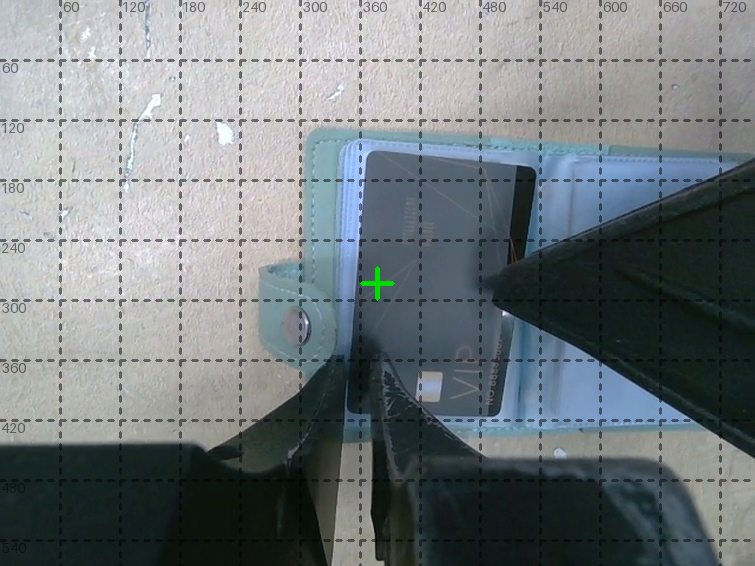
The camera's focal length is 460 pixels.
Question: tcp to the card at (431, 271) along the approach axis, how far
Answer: 22 millimetres

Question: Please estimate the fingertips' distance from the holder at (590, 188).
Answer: 96 millimetres

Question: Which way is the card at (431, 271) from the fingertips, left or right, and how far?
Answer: 24 millimetres right

